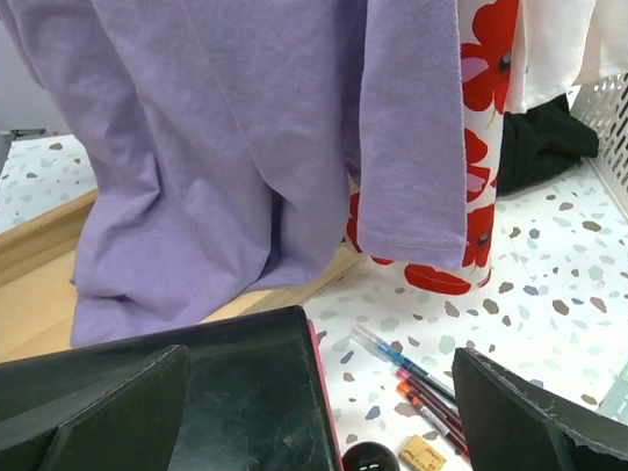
Would the eraser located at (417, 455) need a longer hook than the black knob to pull it in to the camera?
Answer: yes
To touch the black knob, would the camera have to travel farther than the eraser is from it?
Answer: no
If a hand at the photo's centre retreats from the eraser, does it go right or left?
Answer: left
From the camera's view, which way, left or right, would the gripper need to slide to meet the eraser?
Answer: right
